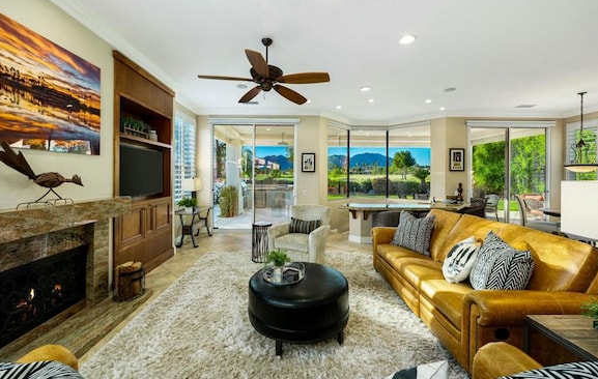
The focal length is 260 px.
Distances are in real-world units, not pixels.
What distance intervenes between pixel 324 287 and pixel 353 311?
0.70 m

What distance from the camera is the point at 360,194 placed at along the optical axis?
725 cm

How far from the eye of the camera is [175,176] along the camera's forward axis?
5.12m

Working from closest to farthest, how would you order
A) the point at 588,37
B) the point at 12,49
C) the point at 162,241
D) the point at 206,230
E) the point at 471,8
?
the point at 12,49 → the point at 471,8 → the point at 588,37 → the point at 162,241 → the point at 206,230

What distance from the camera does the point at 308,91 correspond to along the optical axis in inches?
188

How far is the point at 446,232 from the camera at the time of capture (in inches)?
121

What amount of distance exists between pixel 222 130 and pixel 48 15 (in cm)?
415

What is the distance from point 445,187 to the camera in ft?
20.5

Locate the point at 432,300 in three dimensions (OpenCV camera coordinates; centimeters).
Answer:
(111, 92, 216)

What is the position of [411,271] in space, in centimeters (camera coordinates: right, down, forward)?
(112, 81, 256)

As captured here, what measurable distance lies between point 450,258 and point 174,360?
8.16 feet

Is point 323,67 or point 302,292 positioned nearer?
point 302,292

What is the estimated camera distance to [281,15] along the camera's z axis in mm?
2471

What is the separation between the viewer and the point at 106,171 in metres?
2.94

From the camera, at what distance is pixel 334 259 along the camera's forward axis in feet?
14.0

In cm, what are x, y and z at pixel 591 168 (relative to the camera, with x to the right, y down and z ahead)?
(567, -42, 497)

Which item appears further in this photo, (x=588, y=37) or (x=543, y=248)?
(x=588, y=37)

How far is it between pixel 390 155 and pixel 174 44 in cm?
586

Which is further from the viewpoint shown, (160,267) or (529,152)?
(529,152)

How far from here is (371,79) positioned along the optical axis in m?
4.14

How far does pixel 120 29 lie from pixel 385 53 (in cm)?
311

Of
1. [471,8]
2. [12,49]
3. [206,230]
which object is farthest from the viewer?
[206,230]

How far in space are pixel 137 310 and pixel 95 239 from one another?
0.86 metres
